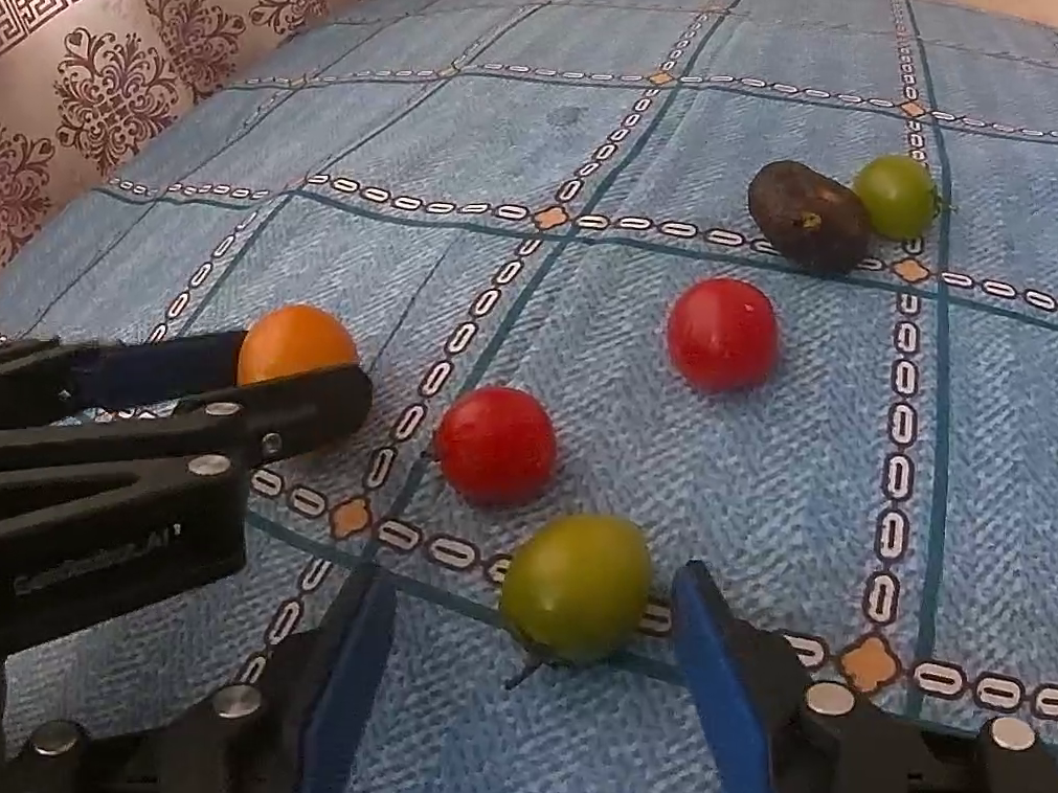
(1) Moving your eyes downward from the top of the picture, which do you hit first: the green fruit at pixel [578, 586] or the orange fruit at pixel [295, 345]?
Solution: the orange fruit
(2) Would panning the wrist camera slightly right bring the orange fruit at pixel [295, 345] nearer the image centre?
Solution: no
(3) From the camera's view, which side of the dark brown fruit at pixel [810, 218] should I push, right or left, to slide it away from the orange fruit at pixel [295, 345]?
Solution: left
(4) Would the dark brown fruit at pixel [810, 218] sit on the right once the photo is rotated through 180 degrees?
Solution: no
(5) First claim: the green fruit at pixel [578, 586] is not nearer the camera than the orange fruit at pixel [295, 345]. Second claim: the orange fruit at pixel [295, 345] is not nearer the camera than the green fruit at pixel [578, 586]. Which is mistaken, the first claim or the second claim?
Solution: the first claim
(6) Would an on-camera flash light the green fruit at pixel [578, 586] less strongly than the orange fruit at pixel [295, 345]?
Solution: no
